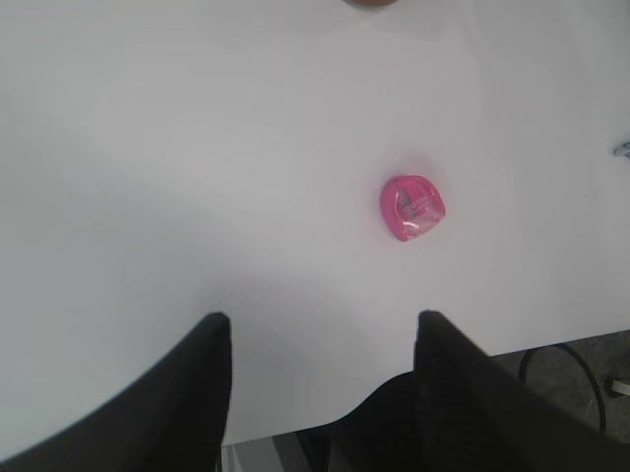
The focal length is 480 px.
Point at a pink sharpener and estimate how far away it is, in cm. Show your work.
Position in the image: (411, 206)
Edges: (397, 177), (425, 232)
Apparent span = √((425 - 397)² + (232 - 177)²) = 62 px
True span ≈ 4.0 cm
Distance = focal length · true span / apparent span = 480 · 4.0 / 62 = 31.0 cm
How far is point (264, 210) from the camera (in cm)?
29.9
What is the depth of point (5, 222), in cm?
26.1
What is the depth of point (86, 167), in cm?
27.0
